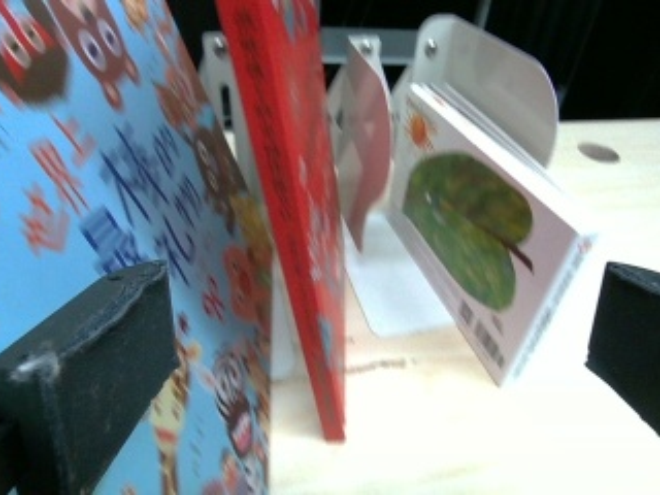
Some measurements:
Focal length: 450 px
> How far off is the spot at <411, 128> from whoever took this picture (mm)?
330
> How far is the spot at <520, 73> from where the picture was taken (mm)?
253
> Which of these two is further from the camera: the spot at <656, 178>, the spot at <337, 130>?
spot at <656, 178>
> How much depth separates the spot at <306, 444> from the spot at <592, 93> (mm)?
1316
> How far back from the lens is the spot at <520, 411> (mm)?
269
> Not the pixel distance, the real one: how far is the spot at <520, 73> from the spot at <592, 93> (mm)?
1614
